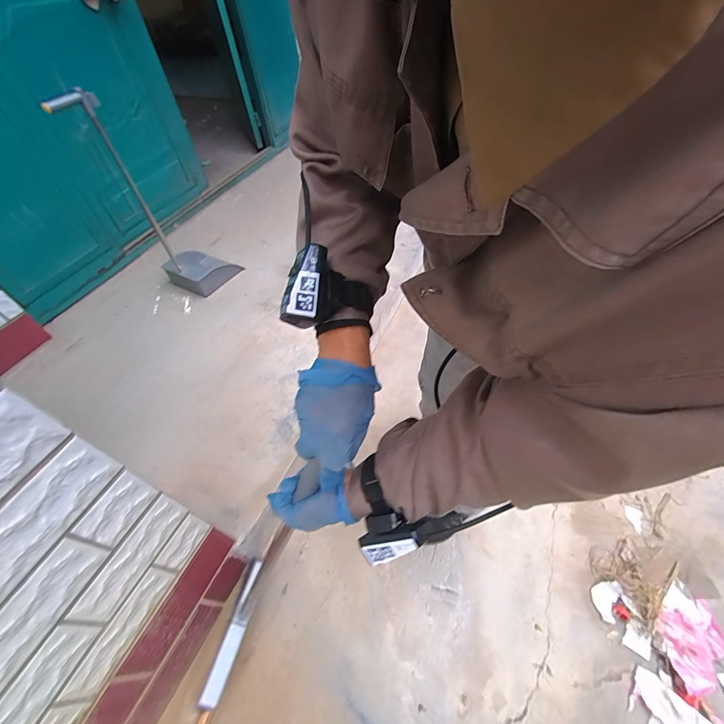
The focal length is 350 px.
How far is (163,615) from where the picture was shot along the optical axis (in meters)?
0.722

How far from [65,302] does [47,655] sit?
1586 mm

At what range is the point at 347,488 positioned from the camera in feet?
1.246

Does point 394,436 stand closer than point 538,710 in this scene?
Yes

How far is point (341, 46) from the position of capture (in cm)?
20.4

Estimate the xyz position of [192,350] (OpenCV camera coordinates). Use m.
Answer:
(-0.689, -0.045, 1.405)

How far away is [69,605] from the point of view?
0.514 metres

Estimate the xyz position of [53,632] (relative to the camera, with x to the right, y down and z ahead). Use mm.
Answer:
(-448, 393, 503)

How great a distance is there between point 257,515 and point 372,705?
517 mm

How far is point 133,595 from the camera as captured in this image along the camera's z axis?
0.629 metres

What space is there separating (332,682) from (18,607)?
0.709m

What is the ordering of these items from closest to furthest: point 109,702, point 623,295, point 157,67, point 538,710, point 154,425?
point 623,295, point 109,702, point 538,710, point 154,425, point 157,67

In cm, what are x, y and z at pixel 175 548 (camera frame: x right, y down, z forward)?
(-37.6, 37.5, 69.7)

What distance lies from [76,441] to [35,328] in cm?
145.5

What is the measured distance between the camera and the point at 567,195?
142 millimetres

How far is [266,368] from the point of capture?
130.8cm

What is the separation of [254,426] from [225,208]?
5.470 feet

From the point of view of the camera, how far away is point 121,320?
5.189 feet

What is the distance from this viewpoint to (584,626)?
89.0 centimetres

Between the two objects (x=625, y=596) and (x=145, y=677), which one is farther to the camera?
(x=625, y=596)

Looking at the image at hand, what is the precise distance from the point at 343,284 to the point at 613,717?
1.157 meters

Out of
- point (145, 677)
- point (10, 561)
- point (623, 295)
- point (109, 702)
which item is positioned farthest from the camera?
point (145, 677)

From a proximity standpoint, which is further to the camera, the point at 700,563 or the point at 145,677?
the point at 700,563
